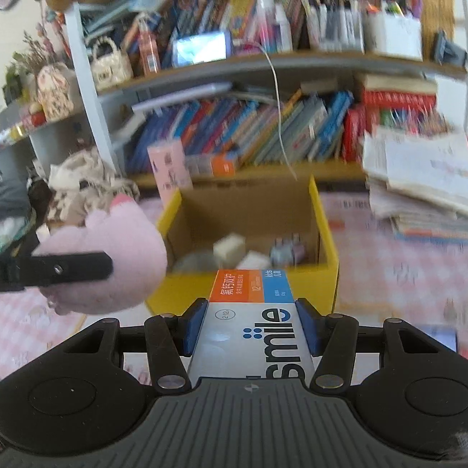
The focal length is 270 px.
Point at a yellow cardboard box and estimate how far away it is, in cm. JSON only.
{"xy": [261, 212], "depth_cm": 48.0}
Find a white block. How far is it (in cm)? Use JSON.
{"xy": [229, 251], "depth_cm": 42.7}
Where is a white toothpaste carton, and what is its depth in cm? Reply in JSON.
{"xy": [251, 335], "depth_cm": 11.0}
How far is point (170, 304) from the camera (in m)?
0.324
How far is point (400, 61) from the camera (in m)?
0.402
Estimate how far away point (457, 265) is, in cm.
38.3
